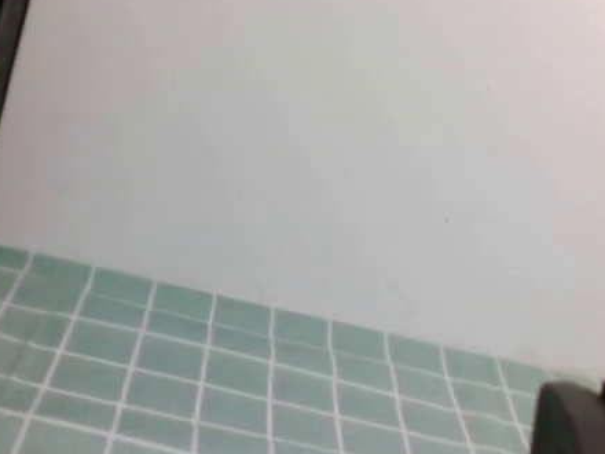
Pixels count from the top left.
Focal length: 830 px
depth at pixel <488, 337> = 67 cm
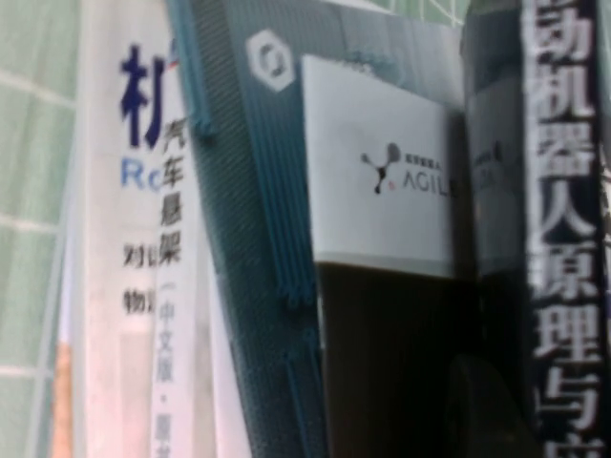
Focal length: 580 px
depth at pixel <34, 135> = 22 cm
